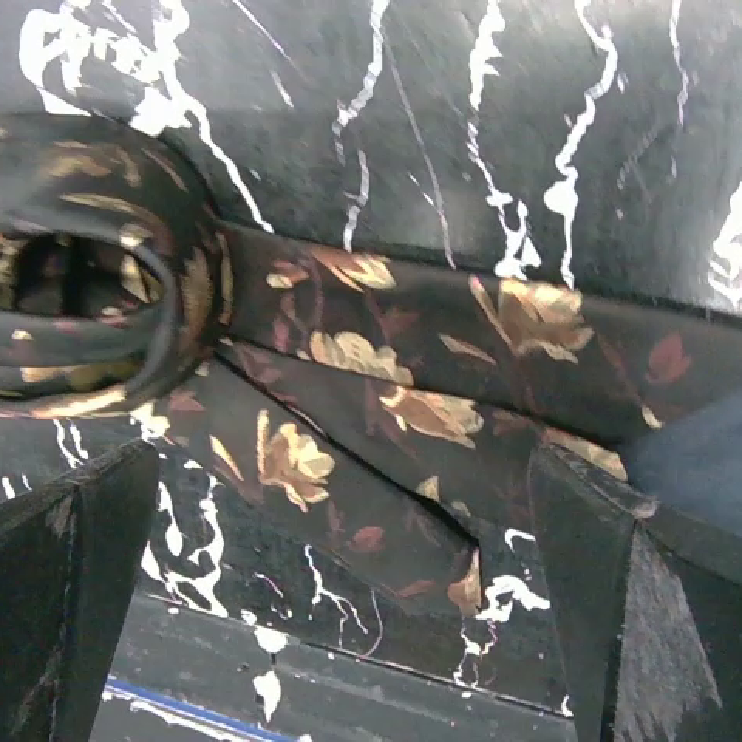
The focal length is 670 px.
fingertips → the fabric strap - 1.9 inches.
